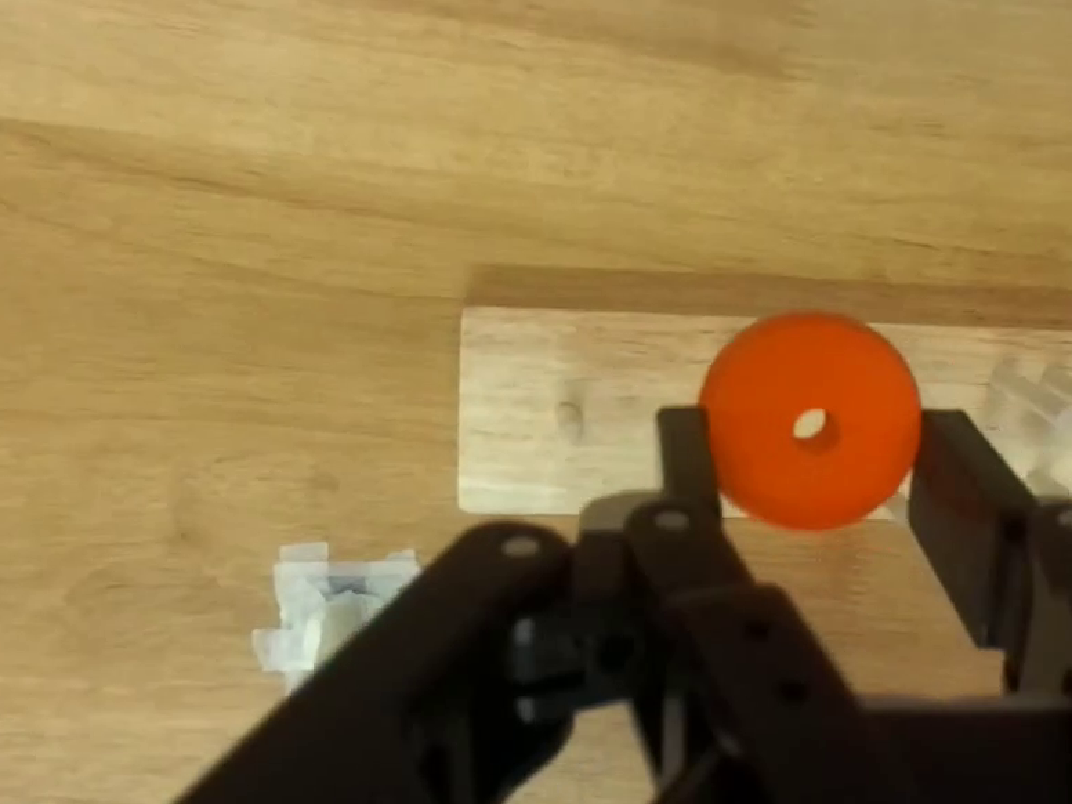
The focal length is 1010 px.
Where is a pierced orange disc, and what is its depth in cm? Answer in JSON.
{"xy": [810, 390], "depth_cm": 16.4}
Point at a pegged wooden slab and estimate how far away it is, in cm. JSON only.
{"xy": [571, 376], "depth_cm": 25.1}
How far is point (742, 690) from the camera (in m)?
0.089
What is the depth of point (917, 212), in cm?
26.4
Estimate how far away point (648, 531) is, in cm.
12.4
